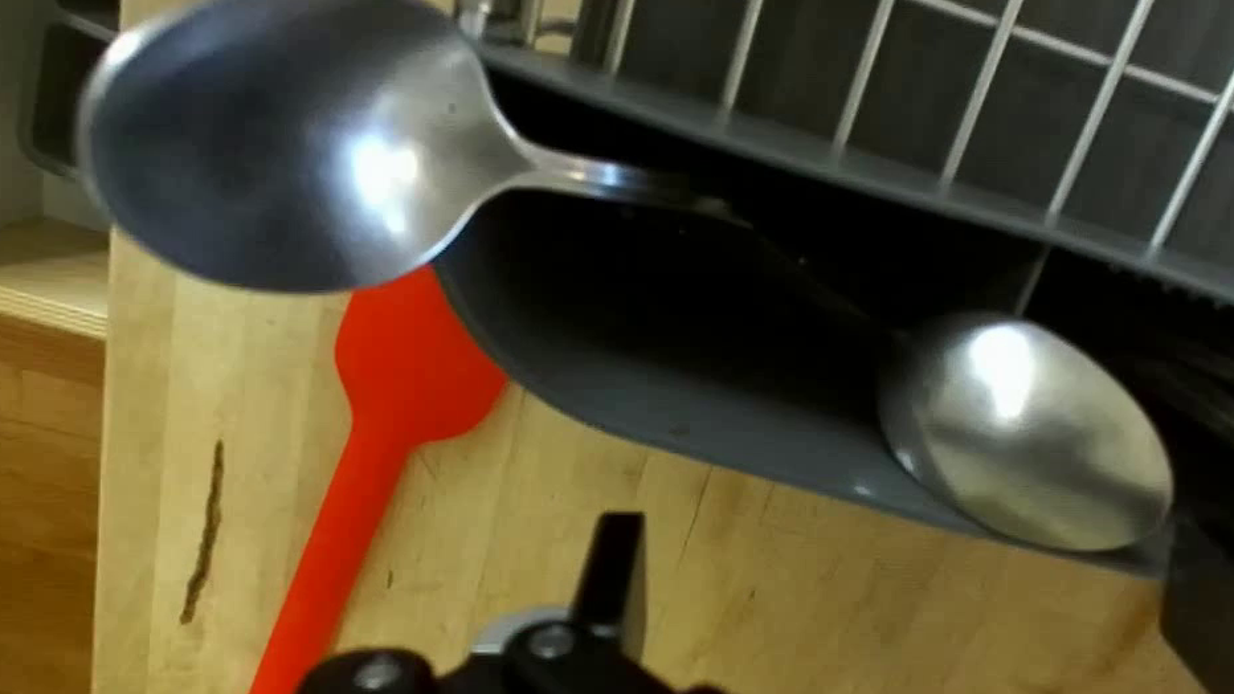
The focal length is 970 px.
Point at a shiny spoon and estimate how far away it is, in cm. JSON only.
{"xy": [1020, 433], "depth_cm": 16.7}
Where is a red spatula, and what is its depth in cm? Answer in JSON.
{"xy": [420, 378], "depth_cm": 32.3}
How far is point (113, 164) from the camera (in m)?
0.099
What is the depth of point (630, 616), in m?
0.139
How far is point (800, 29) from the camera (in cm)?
24.4
